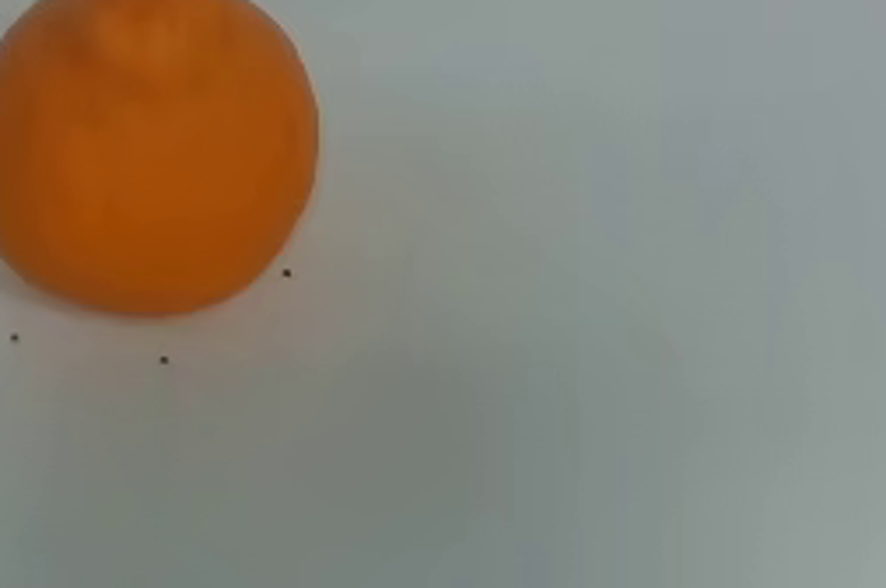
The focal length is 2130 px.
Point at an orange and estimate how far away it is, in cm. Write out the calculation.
Position in the image: (141, 138)
Opposite edges: (15, 271), (268, 18)
Apparent size = sqrt((268 - 15)^2 + (271 - 18)^2) = 358 px
Actual size ≈ 8.1 cm
Depth = focal length * actual size / apparent size = 2130 * 8.1 / 358 = 48.2 cm
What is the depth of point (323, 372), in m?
0.49
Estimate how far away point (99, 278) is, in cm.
47.5
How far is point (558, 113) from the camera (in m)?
0.54
